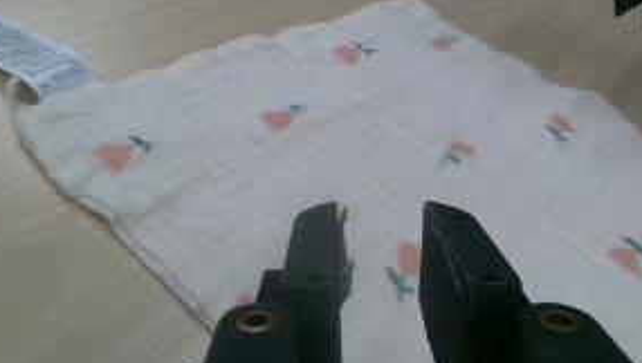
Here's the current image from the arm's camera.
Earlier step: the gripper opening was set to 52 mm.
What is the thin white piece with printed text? It is a label attached to the edge of the fabric.
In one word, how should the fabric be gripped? Gently
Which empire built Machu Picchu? The Inca Empire built Machu Picchu in the 15th century.
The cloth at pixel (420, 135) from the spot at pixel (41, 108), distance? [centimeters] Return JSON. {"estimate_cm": 18.8}
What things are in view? Patterned cloth, label, wooden surface, black gripper
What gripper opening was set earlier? 52 mm
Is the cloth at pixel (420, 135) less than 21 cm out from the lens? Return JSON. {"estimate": false}
